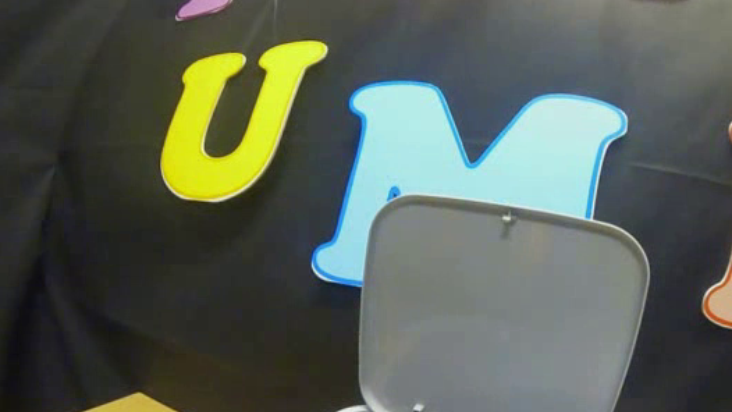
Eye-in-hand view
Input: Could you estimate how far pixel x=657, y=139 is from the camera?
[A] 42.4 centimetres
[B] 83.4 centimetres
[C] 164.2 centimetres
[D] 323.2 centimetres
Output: [A] 42.4 centimetres
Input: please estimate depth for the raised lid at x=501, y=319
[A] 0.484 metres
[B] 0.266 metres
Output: [B] 0.266 metres
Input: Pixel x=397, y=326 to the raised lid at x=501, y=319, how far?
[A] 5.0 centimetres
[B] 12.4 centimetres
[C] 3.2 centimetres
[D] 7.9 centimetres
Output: [D] 7.9 centimetres
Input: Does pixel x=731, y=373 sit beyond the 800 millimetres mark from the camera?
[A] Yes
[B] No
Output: [B] No
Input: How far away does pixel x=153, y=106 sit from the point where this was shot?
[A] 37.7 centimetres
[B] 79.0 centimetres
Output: [B] 79.0 centimetres
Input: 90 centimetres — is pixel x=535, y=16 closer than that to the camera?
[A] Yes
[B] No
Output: [A] Yes
